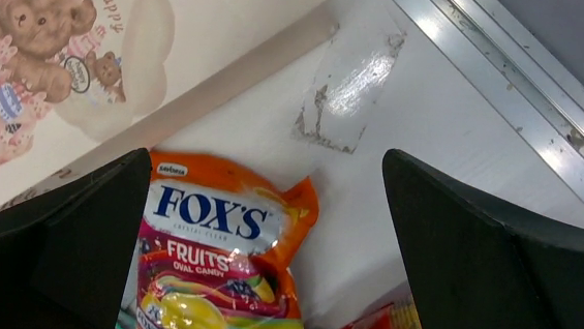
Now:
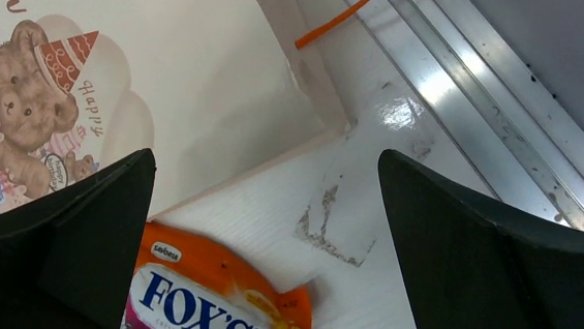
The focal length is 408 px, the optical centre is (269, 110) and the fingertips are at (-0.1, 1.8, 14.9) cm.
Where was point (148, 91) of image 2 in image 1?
out of view
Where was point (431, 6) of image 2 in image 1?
out of view
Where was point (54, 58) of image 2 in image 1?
out of view
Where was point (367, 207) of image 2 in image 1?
[355, 99]
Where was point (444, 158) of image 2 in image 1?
[417, 47]
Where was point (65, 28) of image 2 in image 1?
out of view
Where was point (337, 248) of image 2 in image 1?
[331, 141]
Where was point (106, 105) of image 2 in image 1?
[125, 1]
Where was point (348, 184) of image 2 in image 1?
[337, 82]
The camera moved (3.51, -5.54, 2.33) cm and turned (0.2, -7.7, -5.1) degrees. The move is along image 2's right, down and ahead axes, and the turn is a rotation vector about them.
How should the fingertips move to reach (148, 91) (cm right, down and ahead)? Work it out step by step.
In image 1: out of view, so can't triangulate
Depth ≈ 17.7 cm
Right of the camera = (x - centre x) × depth / focal length = (148 - 269) × 17.7 / 408 = -5.2 cm
Down from the camera = (y - centre y) × depth / focal length = (91 - 110) × 17.7 / 408 = -0.8 cm
Offset = (right, down, depth) - fingertips = (-5.2, -0.8, 17.7) - (-0.1, 1.8, 14.9) = (-5.1, -2.6, 2.8) cm
Would the fingertips close on that exact spot? no
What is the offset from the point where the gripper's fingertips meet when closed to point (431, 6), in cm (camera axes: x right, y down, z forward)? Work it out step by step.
In image 1: out of view, so can't triangulate
Depth ≈ 23.9 cm
Right of the camera ≈ 9.6 cm
Down from the camera ≈ -6.2 cm
Offset = (right, down, depth) - fingertips = (9.6, -6.2, 23.9) - (-0.1, 1.8, 14.9) = (9.7, -8.0, 9.0) cm
Would the fingertips close on that exact spot? no
